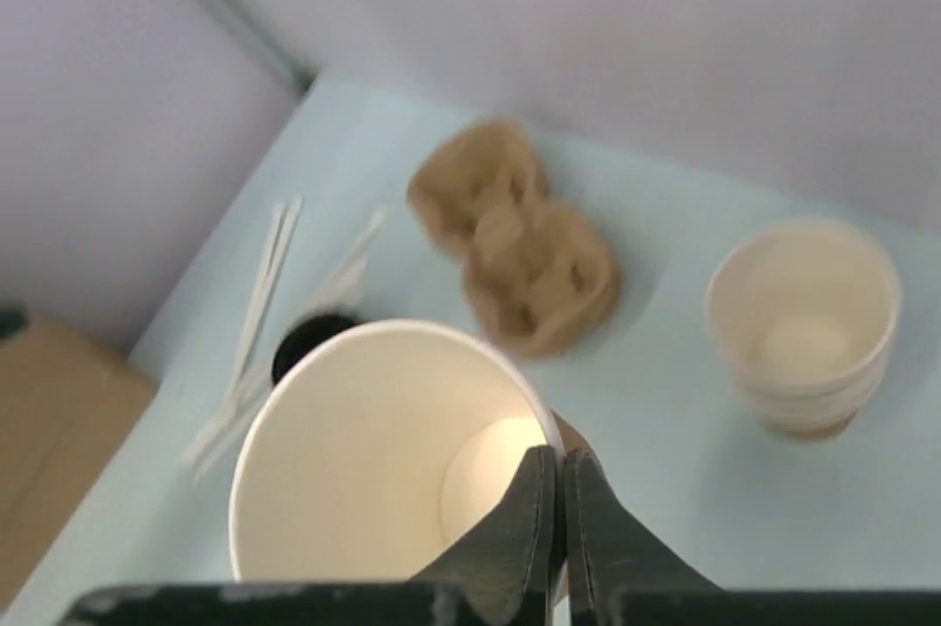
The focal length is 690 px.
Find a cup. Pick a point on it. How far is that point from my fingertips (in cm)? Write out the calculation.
Where the fingertips would meet: pixel (562, 459), depth ~ 14.9 cm
Cup: pixel (807, 298), depth ~ 33.0 cm
Forward = object depth - fingertip depth = 33.0 - 14.9 = 18.1 cm
Right of the fingertips ~ 11.7 cm
Down from the fingertips ~ -5.7 cm
Total distance = sqrt(forward**2 + right**2 + down**2) = sqrt(18.1**2 + 11.7**2 + (-5.7)**2) = 22.3 cm
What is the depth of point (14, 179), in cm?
62.3
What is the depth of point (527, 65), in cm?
53.3
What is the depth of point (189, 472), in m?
0.627
